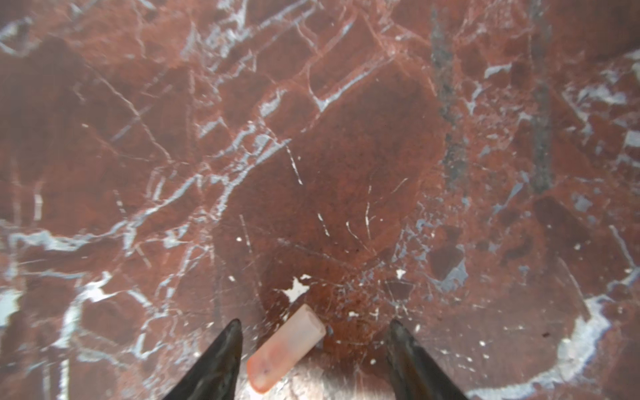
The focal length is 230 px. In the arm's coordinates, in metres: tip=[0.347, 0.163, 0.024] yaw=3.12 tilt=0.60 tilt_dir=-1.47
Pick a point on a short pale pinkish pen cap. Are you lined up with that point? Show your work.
Short pale pinkish pen cap: pixel (294, 339)
Spot straight below the gripper: (310, 322)
Offset right in the picture: about -0.008 m
Offset up in the picture: about -0.007 m
Picture right, in the arm's axes = (cos(yaw), sin(yaw)) = (cos(3.12), sin(3.12)) = (-1.000, 0.022)
Picture up, in the arm's axes = (-sin(yaw), cos(yaw)) = (-0.022, -1.000)
Move = offset right * picture right + offset up * picture up = -0.008 * (-1.000, 0.022) + (-0.007) * (-0.022, -1.000) = (0.008, 0.007) m
Goal = tip + move = (0.347, 0.163) + (0.008, 0.007) = (0.355, 0.170) m
Length of the move = sqrt(0.008^2 + 0.007^2) = 0.011 m
Lined up (within 0.02 m)? 0.011 < 0.02, so yes
